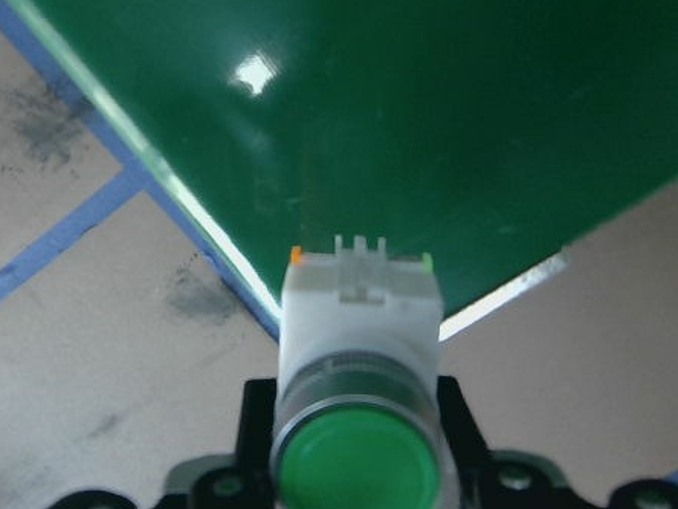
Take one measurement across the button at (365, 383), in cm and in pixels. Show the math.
Actual span ≈ 2.9 cm
Endpoints: (277, 383), (437, 383)
Span in the image = 437 − 277 = 160 px
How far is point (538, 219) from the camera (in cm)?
18.2
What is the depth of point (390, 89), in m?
0.174
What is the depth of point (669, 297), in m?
0.268
